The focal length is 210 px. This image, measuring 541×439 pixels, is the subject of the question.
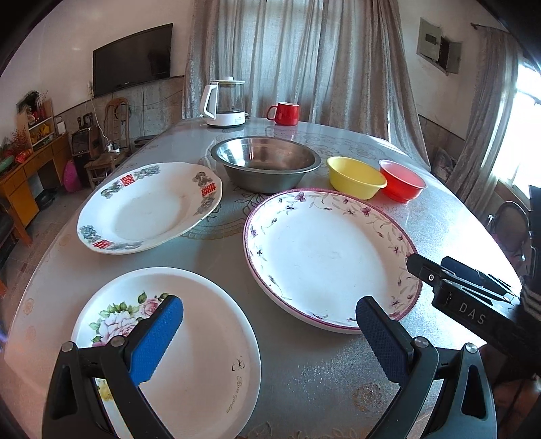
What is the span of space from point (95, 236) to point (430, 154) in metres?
3.127

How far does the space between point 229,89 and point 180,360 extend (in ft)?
2.311

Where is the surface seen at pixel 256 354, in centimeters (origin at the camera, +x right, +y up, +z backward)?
(-0.8, -7.6, -11.8)

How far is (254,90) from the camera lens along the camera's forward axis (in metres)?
1.488

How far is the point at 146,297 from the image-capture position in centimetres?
15.4

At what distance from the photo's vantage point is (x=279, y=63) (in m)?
1.322

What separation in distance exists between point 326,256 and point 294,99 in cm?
185.1

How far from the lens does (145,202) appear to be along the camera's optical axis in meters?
0.258

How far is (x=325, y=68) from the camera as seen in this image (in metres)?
1.338

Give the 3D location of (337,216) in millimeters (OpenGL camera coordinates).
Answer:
(95, 27, -278)

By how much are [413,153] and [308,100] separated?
115.2cm

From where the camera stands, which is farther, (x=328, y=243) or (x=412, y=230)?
(x=412, y=230)

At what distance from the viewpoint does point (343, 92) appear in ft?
4.732

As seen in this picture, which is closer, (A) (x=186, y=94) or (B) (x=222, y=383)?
(B) (x=222, y=383)

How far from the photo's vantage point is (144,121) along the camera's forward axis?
5.335 ft

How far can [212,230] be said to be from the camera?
0.241 m

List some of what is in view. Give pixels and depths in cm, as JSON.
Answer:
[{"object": "table", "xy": [304, 378], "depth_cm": 13.0}, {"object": "purple-rimmed plate", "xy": [325, 257], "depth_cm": 22.2}]

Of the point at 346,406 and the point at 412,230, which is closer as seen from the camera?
the point at 346,406
